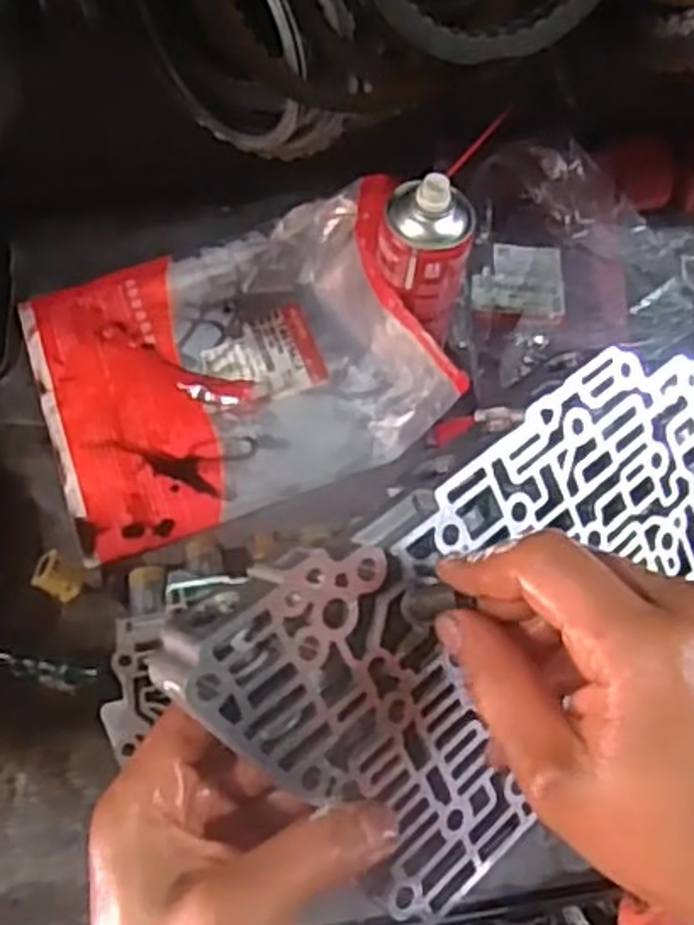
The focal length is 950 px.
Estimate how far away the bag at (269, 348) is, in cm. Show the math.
Opposite edges: (68, 512), (460, 370)
Physical size: about 32.1 cm
Size in pixels = sqrt((460 - 68)^2 + (512 - 370)^2) = 417 px
Depth = focal length * physical size / size in pixels = 950 * 32.1 / 417 = 73.1 cm
